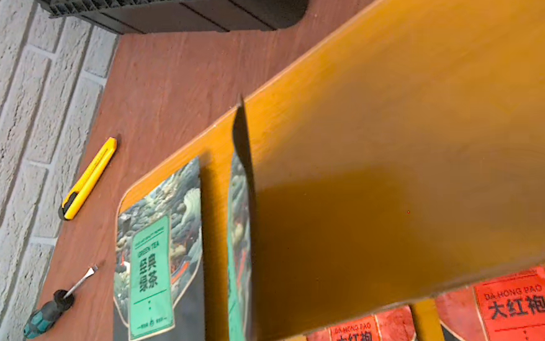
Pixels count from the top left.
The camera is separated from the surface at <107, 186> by 570 millimetres.
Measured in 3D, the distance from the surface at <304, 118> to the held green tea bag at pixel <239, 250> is 71 millimetres.
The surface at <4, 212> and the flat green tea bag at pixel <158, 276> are 583 millimetres apart.
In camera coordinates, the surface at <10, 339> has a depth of 687 millimetres.
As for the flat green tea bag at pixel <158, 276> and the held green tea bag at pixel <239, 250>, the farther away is the flat green tea bag.
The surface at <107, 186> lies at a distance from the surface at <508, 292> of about 494 millimetres.
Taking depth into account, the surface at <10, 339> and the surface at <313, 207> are 743 millimetres apart.
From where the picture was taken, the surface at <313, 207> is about 154 millimetres away.
